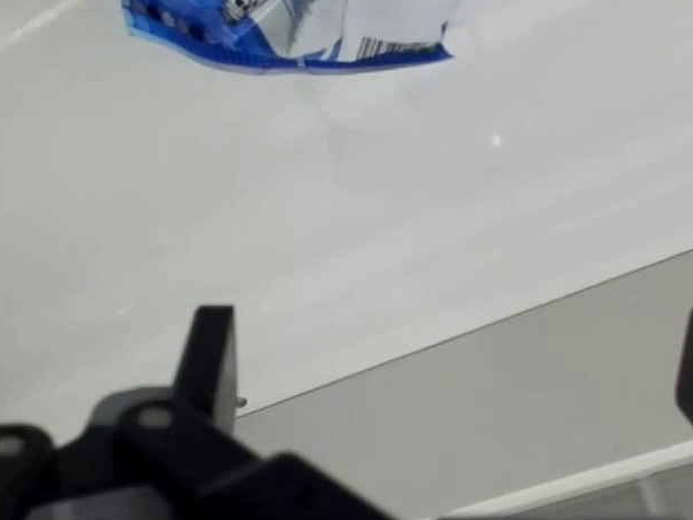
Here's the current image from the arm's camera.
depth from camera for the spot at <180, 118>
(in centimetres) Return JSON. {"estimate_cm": 34.7}
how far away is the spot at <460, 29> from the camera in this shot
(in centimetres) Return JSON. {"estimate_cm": 33.0}
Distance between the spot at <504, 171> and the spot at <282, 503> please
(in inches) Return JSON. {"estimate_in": 12.6}
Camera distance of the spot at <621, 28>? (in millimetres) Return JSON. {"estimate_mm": 339}
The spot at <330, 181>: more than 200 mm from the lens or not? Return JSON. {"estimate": true}
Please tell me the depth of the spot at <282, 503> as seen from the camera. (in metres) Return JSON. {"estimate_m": 0.089}
